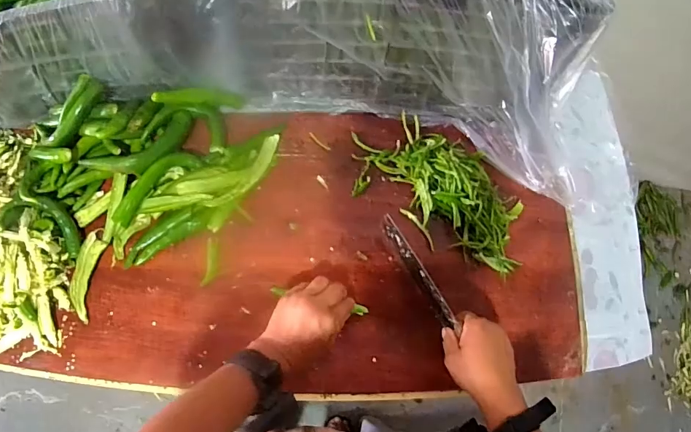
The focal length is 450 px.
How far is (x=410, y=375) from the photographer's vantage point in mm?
564

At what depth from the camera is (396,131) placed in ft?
2.210

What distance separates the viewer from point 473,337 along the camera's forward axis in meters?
0.464

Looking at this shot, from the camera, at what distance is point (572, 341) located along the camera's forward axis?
0.583 meters

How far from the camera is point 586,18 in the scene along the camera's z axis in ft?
1.425

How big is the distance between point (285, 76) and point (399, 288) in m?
0.327

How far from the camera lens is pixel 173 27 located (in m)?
0.470

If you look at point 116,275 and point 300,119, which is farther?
point 300,119

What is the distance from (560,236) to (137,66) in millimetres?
651

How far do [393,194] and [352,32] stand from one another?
23.0 cm

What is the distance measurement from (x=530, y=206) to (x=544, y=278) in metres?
0.108

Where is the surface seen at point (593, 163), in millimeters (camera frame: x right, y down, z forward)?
(441, -94, 696)

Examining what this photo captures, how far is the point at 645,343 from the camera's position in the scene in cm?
60.9

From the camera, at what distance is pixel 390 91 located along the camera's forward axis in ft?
2.145

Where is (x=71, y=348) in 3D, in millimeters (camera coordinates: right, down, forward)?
(-356, 177, 494)

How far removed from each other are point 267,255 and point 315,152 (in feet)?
0.558

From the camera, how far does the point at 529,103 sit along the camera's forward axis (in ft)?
1.706

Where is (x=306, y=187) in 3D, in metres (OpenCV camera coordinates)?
(-0.053, -0.039, 0.620)

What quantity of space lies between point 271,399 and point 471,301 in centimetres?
29.9
